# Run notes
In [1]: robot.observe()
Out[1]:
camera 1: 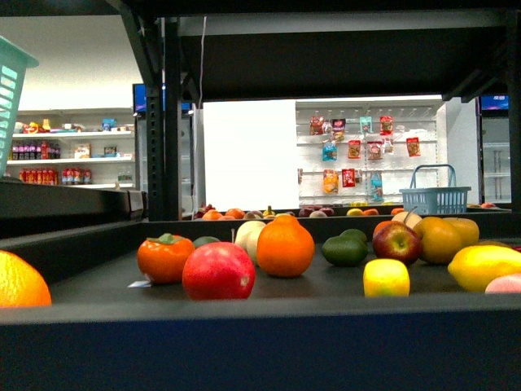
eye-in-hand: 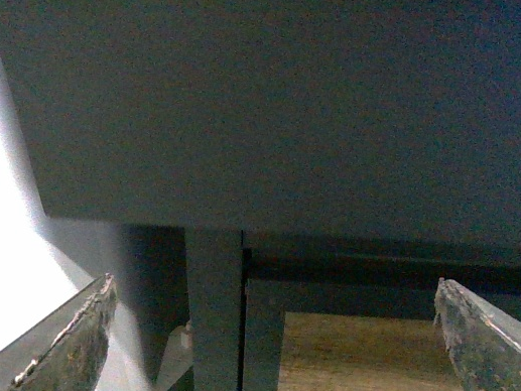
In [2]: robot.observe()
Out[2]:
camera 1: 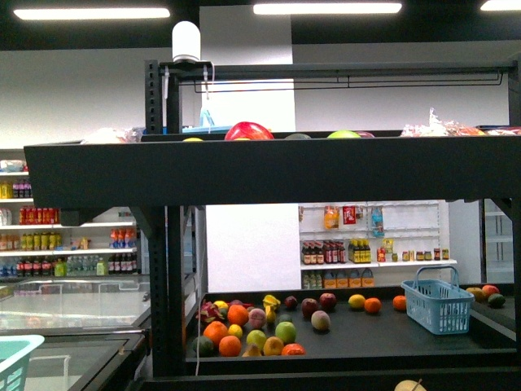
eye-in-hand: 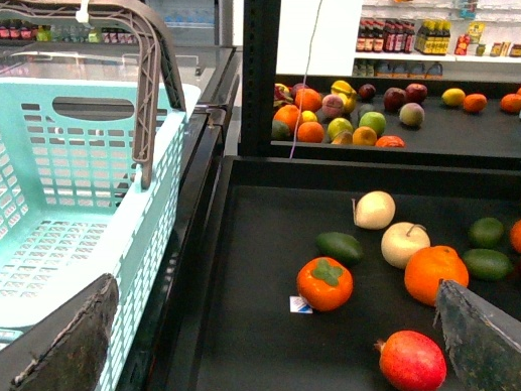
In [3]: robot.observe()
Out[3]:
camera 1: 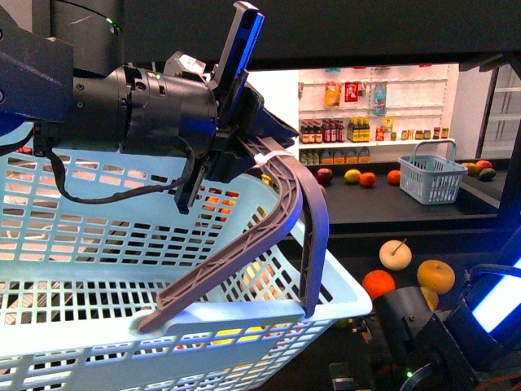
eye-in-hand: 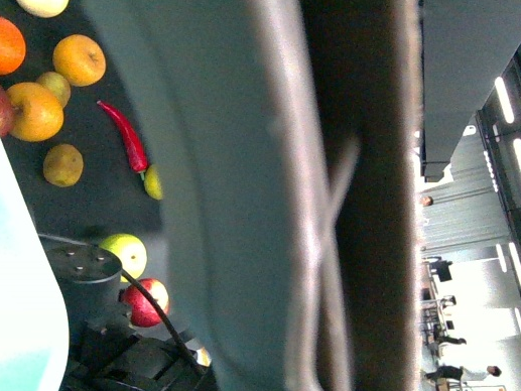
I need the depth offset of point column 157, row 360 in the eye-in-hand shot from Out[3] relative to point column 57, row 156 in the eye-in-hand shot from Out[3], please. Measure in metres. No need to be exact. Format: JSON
{"result_m": -0.28}
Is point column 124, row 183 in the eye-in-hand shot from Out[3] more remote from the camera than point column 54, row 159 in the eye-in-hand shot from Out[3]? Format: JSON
{"result": true}
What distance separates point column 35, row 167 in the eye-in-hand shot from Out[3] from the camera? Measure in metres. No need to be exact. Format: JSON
{"result_m": 0.49}
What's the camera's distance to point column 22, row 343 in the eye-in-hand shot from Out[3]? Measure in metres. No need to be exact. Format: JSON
{"result_m": 0.20}
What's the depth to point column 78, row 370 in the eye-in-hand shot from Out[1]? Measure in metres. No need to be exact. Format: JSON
{"result_m": 0.08}
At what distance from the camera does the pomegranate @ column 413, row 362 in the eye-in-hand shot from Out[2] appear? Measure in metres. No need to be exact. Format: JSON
{"result_m": 0.50}
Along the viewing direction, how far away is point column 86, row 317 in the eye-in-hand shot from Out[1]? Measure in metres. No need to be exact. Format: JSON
{"result_m": 0.08}
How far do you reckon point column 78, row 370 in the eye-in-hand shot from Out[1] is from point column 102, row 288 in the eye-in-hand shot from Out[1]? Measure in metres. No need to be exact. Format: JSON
{"result_m": 0.02}
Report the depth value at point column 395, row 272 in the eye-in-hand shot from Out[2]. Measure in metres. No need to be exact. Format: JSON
{"result_m": 0.73}
